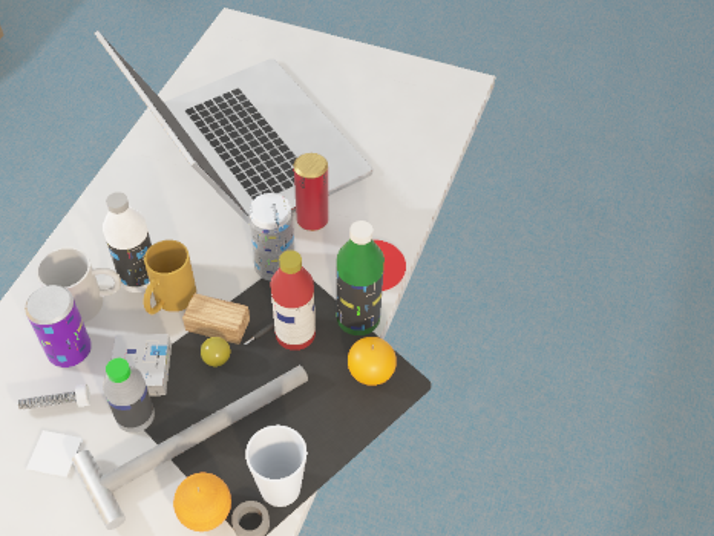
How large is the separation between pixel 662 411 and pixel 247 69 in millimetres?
1360

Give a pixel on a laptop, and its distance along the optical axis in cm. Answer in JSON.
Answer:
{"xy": [250, 132], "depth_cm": 157.2}

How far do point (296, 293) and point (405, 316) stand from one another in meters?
1.25

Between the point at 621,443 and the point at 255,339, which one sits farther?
the point at 621,443

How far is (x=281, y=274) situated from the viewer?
1203 millimetres

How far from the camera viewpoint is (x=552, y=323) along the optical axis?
2434 mm

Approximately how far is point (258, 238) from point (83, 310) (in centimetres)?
28.2

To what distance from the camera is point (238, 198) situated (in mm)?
1479

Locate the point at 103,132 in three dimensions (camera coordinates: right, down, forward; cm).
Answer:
(-81.4, -43.5, 284.4)

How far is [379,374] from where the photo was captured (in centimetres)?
124.2

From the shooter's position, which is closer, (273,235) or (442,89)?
(273,235)

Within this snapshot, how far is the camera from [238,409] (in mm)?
1228

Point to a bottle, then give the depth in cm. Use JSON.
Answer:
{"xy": [359, 281], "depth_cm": 122.3}

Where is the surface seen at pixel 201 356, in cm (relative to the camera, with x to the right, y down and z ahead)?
(-22.3, 12.6, 127.9)

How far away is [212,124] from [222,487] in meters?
0.70

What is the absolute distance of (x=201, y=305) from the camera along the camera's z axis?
1.31 m

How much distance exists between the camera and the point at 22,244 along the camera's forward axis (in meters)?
2.56

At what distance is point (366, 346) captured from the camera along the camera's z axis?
1248 millimetres

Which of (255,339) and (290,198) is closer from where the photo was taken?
(255,339)
